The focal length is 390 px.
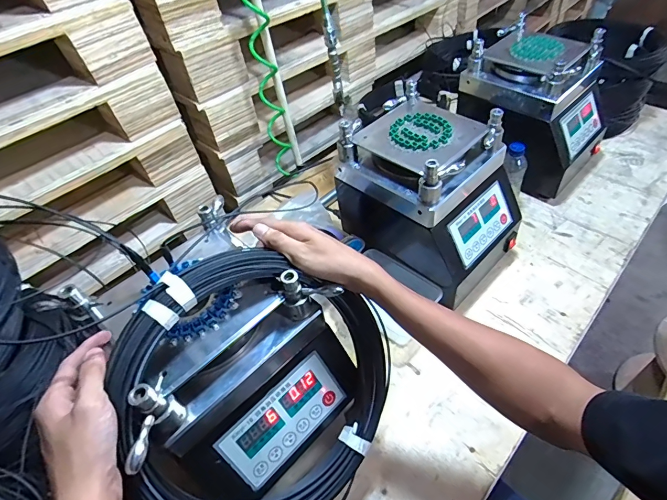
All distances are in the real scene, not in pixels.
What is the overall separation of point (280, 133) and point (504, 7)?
49.71 inches

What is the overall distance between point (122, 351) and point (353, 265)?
0.235 m

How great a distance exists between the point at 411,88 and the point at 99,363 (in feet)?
2.095

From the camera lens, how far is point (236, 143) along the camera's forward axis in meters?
1.011

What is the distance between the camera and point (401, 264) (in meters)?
0.726

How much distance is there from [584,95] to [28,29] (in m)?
1.052

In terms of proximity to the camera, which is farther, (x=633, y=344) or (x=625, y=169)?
(x=633, y=344)

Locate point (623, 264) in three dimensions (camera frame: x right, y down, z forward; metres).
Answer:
(0.588, 0.030, 0.750)

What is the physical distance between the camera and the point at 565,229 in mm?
831

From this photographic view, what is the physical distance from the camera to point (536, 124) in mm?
810

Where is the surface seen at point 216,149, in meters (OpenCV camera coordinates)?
(-0.278, -0.244, 0.981)

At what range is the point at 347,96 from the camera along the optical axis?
1188mm

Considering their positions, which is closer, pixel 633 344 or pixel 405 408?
pixel 405 408

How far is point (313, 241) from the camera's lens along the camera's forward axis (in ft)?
1.474

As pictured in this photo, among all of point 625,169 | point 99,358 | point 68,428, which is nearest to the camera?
point 68,428

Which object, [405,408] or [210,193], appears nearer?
[405,408]

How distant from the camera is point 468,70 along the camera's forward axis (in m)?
0.842

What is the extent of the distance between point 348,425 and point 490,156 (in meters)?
0.480

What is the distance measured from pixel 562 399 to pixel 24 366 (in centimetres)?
68.3

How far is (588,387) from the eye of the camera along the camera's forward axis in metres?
0.372

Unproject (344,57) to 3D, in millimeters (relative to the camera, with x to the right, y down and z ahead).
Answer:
(34, -549, 1123)

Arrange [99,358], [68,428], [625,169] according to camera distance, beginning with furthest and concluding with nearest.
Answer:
1. [625,169]
2. [99,358]
3. [68,428]

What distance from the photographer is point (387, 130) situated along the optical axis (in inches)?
26.05
